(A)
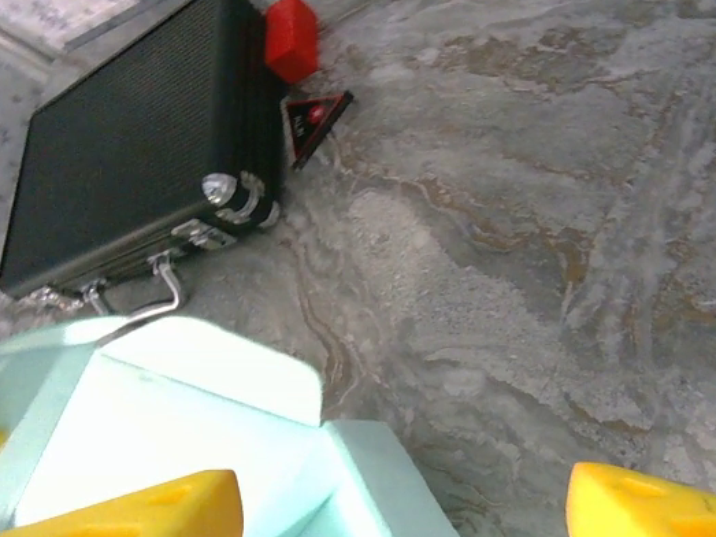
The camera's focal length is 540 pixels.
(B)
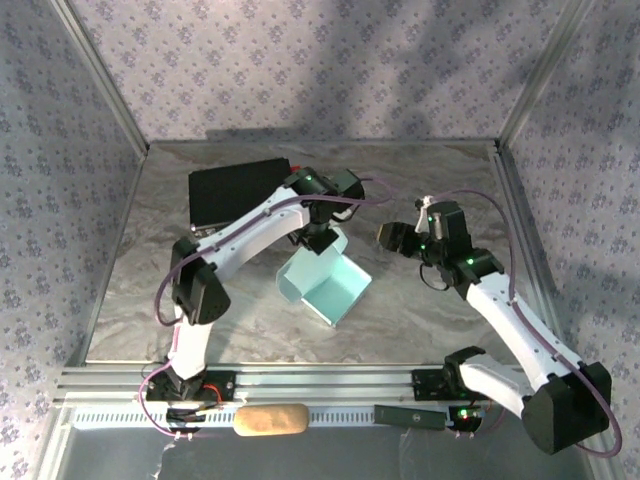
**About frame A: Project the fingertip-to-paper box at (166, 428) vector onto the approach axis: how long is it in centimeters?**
11.0 cm.

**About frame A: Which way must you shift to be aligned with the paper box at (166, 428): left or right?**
Left.

